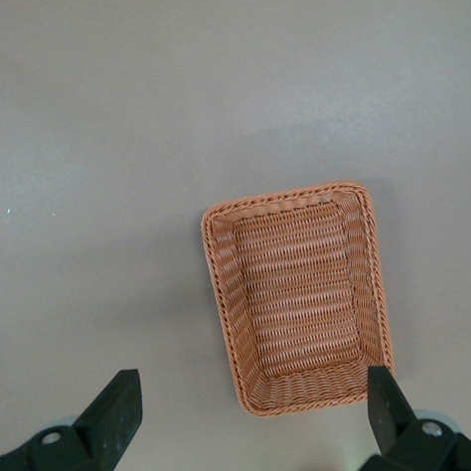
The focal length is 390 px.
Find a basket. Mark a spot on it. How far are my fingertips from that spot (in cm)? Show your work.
Where the fingertips would meet: pixel (255, 374), depth ≈ 16.4 cm
Basket: pixel (292, 256), depth ≈ 61.0 cm
Ahead = object depth - fingertip depth = 61.0 - 16.4 = 44.6 cm
Right of the fingertips ≈ 3.0 cm
Down from the fingertips ≈ -2.4 cm
Total distance = √(ahead² + right² + down²) = √(44.6² + 3.0² + (-2.4)²) = 44.8 cm
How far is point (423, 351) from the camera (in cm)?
63.8
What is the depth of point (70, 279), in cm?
62.4
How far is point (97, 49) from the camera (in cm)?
55.9
